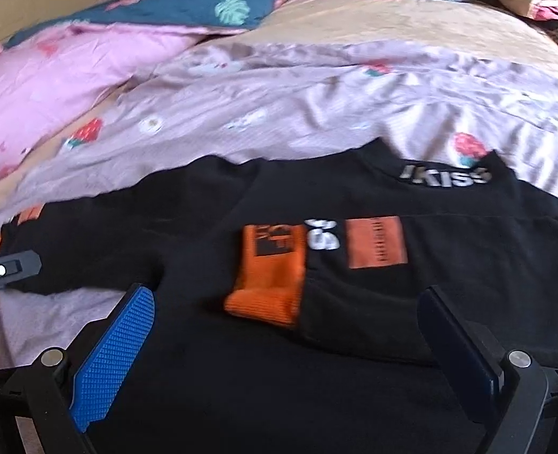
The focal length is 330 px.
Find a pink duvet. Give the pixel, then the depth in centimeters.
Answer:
[48, 88], 48.2 centimeters

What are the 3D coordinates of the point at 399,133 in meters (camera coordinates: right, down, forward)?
(0.142, -0.108, 0.357)

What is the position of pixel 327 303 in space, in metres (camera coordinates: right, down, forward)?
(0.031, 0.049, 0.205)

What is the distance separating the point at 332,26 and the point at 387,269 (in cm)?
84.3

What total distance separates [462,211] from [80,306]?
33.9cm

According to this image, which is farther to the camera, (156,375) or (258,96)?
(258,96)

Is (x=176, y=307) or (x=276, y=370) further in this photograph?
(x=176, y=307)

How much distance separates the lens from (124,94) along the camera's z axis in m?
0.568

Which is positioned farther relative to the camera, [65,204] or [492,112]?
[492,112]

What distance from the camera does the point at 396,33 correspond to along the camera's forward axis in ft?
2.372

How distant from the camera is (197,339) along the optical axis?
21.0 cm

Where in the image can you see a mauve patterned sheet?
(341,104)

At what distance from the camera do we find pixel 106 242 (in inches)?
10.93

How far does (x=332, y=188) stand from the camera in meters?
0.295

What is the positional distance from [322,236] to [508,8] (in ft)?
5.895

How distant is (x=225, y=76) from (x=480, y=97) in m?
0.428

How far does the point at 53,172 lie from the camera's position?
1.261ft

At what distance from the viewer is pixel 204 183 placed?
0.300 metres

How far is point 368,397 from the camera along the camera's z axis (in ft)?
0.566

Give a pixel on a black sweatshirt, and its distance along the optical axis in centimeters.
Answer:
(395, 328), 18.8 centimeters
